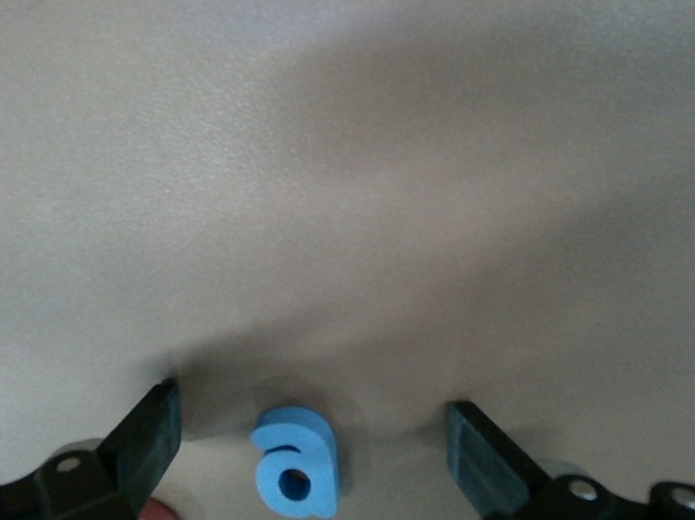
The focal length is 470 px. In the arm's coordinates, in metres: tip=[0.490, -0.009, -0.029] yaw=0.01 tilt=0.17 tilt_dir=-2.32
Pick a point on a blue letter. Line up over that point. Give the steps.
Blue letter: pixel (299, 463)
Spot straight below the gripper: (319, 411)
Offset right in the picture ≈ -0.001 m
Offset up in the picture ≈ 0.001 m
Picture right, in the arm's axes = (cos(yaw), sin(yaw)) = (cos(0.01), sin(0.01)) = (1.000, 0.010)
Picture up, in the arm's axes = (-sin(yaw), cos(yaw)) = (-0.010, 1.000)
Move = offset right × picture right + offset up × picture up = -0.001 × (1.000, 0.010) + 0.001 × (-0.010, 1.000) = (-0.001, 0.001) m
New position = tip + move = (0.490, -0.009) + (-0.001, 0.001) = (0.489, -0.008) m
Distance to move = √((-0.001)² + 0.001²) = 0.001 m
Lined up already (within 0.02 m)? 0.001 < 0.02, so yes
